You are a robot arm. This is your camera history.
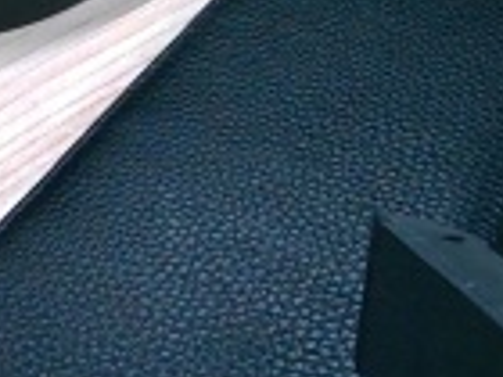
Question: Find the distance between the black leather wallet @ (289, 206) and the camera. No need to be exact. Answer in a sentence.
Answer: The black leather wallet @ (289, 206) is at a depth of 168 mm.

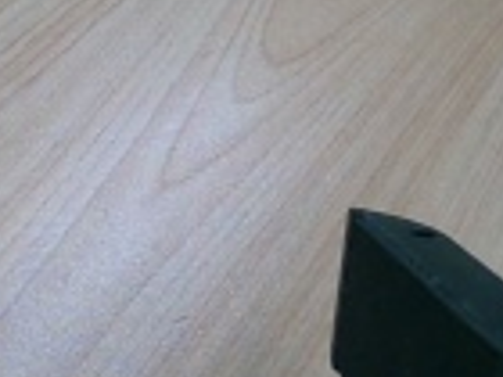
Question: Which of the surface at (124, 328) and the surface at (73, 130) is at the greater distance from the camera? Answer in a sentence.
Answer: Of the surface at (124, 328) and the surface at (73, 130), the more remote from the camera is the surface at (73, 130).

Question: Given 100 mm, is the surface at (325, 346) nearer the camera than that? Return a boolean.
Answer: false

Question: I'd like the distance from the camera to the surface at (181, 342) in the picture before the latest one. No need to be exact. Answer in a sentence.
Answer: The surface at (181, 342) in the picture before the latest one appears at a camera distance of 142 mm.

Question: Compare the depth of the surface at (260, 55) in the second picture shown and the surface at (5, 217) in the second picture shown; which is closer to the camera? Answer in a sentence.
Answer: Measured from the camera, the closer of the surface at (260, 55) in the second picture shown and the surface at (5, 217) in the second picture shown is the surface at (5, 217) in the second picture shown.

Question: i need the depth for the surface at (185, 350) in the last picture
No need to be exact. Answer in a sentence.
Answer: Along the camera's viewing axis, the surface at (185, 350) in the last picture is 148 mm out.

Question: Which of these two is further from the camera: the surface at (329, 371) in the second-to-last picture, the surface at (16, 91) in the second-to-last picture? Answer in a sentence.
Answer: Depth comparison of the surface at (329, 371) in the second-to-last picture and the surface at (16, 91) in the second-to-last picture: the farther is the surface at (16, 91) in the second-to-last picture.

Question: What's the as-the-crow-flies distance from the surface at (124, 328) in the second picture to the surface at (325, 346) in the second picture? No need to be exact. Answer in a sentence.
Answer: The real-world distance between the surface at (124, 328) in the second picture and the surface at (325, 346) in the second picture is approximately 38 mm.

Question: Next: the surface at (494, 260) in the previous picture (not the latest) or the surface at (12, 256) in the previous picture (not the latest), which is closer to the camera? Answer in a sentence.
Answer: In the comparison between the surface at (494, 260) in the previous picture (not the latest) and the surface at (12, 256) in the previous picture (not the latest), the closer to the camera is the surface at (494, 260) in the previous picture (not the latest).

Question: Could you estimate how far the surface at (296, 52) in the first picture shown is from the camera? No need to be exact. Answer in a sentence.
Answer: From where the picture was taken, the surface at (296, 52) in the first picture shown is about 203 mm away.

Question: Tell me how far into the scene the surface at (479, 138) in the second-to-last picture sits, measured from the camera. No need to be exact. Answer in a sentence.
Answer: The depth of the surface at (479, 138) in the second-to-last picture is 188 mm.

